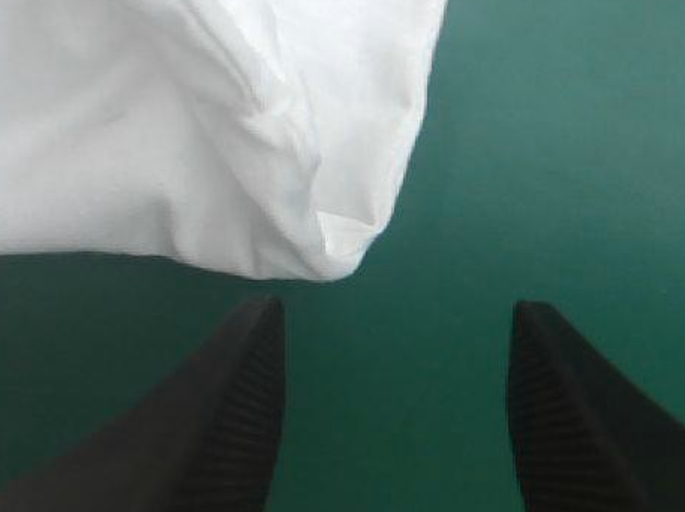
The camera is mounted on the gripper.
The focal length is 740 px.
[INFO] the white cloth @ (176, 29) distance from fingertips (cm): 6.4
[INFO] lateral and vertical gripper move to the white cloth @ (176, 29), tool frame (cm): left 3.6, up 5.1
